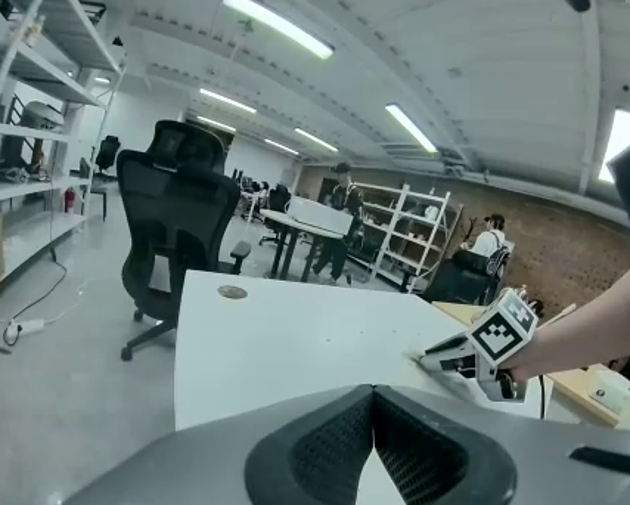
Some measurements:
Comparing pixel (393, 266) and pixel (312, 316), the more distant object is pixel (393, 266).
Subtracting the depth of pixel (310, 344) from that of pixel (530, 296) gives 198.1 centimetres.
The distance between the camera and pixel (427, 457) comes out to 5.0 centimetres.
Pixel (416, 154) has a depth from the camera of 399.6 centimetres.
